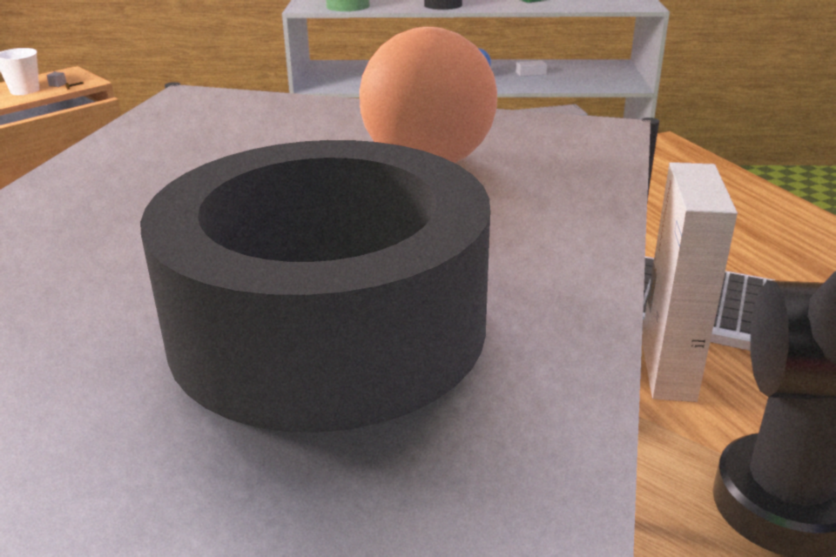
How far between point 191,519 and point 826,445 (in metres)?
0.482

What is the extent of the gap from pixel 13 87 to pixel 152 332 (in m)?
1.581

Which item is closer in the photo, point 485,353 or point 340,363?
point 340,363

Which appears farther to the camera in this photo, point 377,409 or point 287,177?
point 287,177

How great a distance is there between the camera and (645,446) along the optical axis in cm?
68.8

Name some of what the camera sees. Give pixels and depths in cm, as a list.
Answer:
- box (686, 279): 67.5 cm

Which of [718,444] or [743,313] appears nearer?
[718,444]

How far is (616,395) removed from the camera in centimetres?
25.4

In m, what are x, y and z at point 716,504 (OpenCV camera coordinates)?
(0.228, 0.173, 0.626)

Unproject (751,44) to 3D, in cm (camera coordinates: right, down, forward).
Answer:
(127.0, -88.9, 310.9)

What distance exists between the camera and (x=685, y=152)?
123.6 centimetres

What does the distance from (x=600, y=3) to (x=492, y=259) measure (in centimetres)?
170.8

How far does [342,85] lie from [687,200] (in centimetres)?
141.4

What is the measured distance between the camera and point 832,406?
0.538 metres

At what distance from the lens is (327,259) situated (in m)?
0.318

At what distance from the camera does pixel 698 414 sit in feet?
2.373

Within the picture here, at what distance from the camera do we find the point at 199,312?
22.9 centimetres

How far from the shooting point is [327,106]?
0.487m
